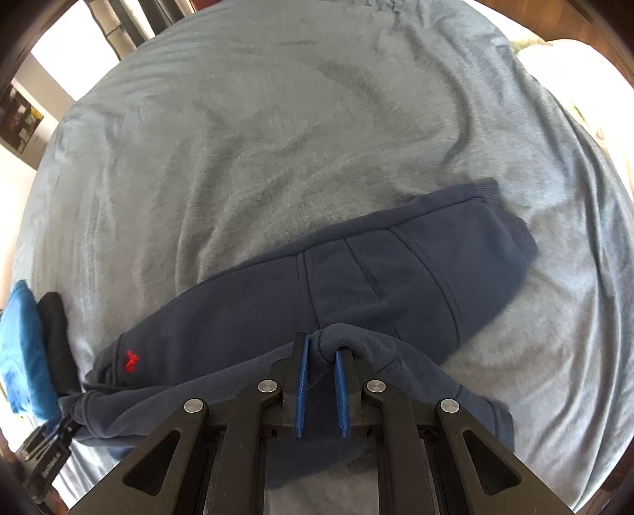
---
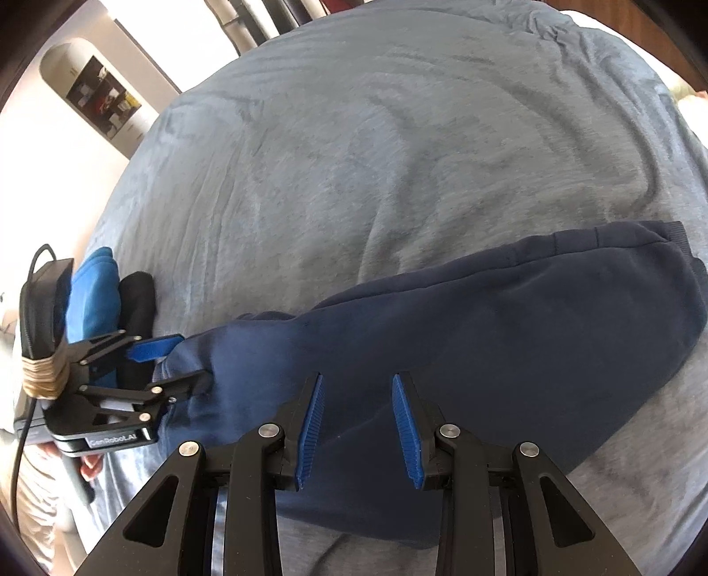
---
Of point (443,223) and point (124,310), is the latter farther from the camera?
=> yes
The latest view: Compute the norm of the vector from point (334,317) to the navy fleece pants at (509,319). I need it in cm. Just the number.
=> 10.4
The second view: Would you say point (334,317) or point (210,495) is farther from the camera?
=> point (334,317)
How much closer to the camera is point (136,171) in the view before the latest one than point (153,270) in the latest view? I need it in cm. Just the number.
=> 5.9
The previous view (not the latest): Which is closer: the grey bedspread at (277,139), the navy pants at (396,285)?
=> navy pants
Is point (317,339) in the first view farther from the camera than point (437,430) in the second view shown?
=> yes
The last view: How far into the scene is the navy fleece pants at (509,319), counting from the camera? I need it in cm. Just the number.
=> 14.1
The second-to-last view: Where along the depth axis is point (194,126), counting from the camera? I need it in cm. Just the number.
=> 22.5
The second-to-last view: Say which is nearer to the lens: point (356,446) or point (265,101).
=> point (356,446)
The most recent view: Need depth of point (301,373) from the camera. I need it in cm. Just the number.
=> 15.5
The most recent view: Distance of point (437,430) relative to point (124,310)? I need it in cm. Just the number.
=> 33.6
